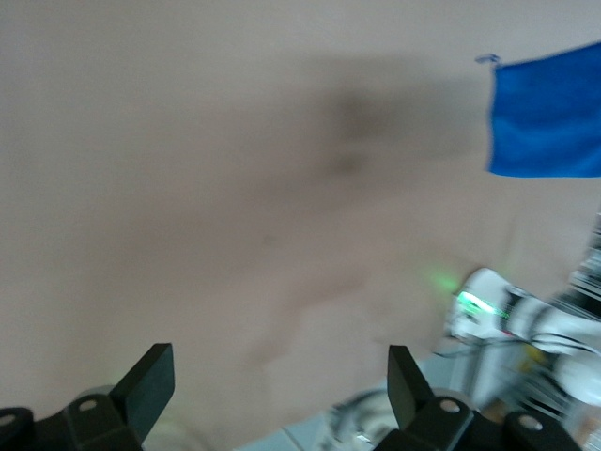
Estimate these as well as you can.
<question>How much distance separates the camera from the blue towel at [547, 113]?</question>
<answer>499 mm</answer>
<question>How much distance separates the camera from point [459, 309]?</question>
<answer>1087 mm</answer>
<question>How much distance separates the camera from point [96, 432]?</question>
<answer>96 mm</answer>
